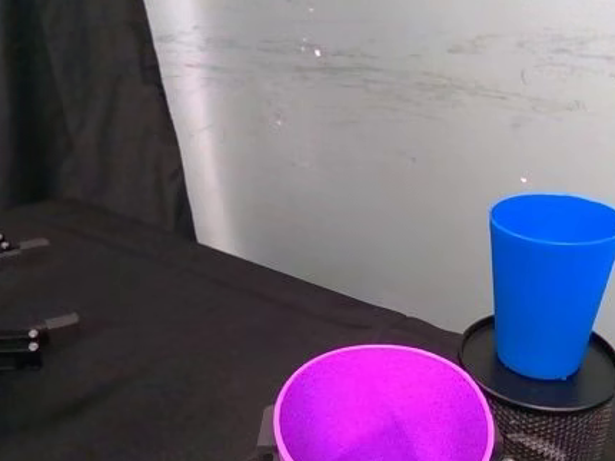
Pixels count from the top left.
[request] Check whether the blue cup at <535, 315> measures more than 10 cm from side to side. Reply YES or NO.
[reply] NO.
[request] Need to know how long the blue cup at <535, 315> is before moving on. Measure in centimetres.
[reply] around 9.5 cm
[request] How far into the scene is the blue cup at <535, 315>, counting from the camera, in centimetres?
[reply] Around 26.9 cm.
